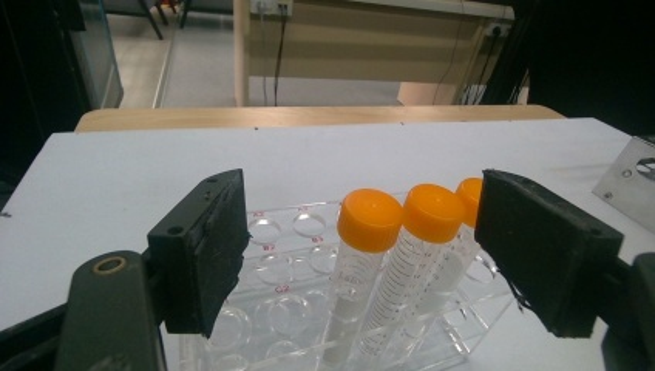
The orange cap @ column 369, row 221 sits 11 centimeters from the camera.
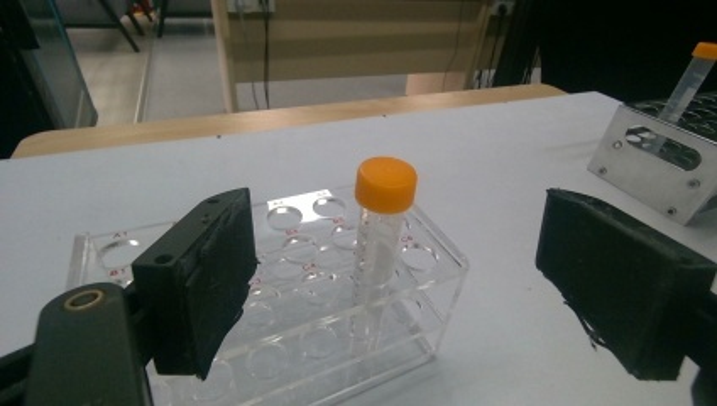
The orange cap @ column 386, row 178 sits 12 centimeters from the camera.
